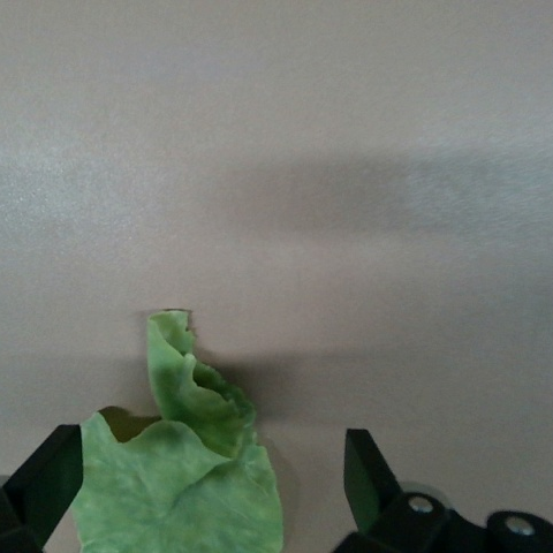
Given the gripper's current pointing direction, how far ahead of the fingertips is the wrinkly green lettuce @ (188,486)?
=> 3.3 cm or so.
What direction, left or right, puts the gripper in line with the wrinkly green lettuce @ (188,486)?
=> The answer is left.
